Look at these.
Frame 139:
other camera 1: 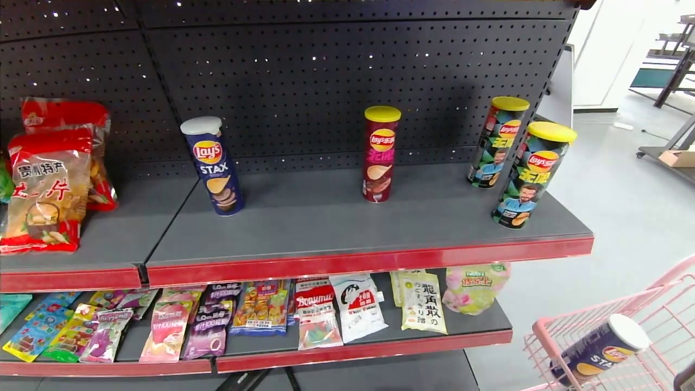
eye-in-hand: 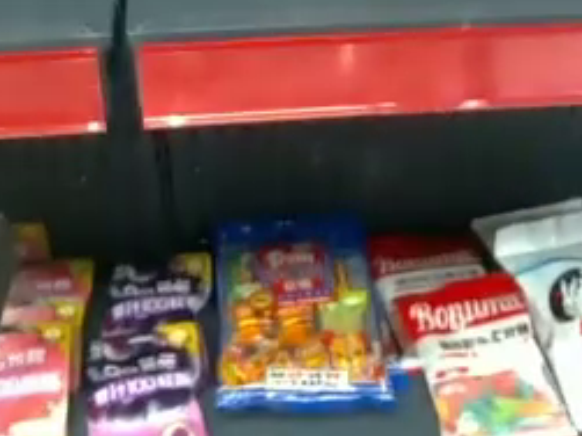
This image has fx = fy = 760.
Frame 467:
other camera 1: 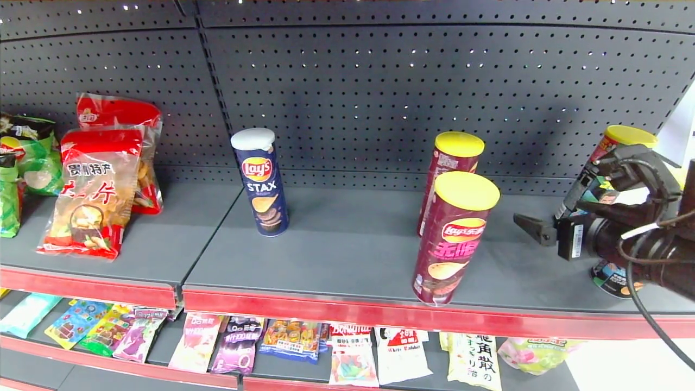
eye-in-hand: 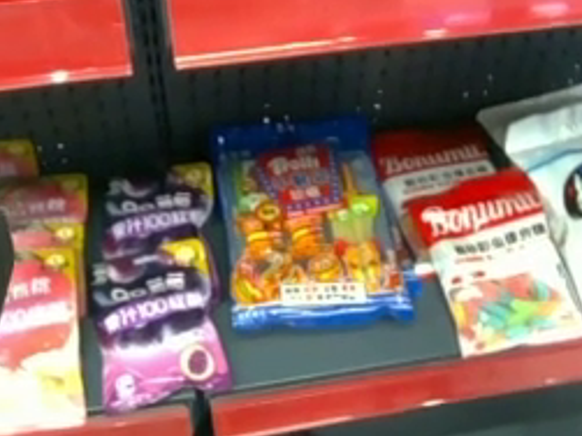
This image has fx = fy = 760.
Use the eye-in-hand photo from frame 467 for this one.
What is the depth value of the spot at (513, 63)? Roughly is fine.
811 mm.

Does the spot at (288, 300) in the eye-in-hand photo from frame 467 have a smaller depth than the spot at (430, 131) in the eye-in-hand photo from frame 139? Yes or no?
Yes.

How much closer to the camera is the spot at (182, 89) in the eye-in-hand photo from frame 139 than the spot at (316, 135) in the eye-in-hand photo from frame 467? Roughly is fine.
405 mm.

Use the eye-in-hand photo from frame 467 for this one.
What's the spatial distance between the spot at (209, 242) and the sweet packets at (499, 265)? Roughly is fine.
268 mm.

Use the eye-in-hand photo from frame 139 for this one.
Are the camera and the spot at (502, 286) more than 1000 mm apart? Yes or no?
No.

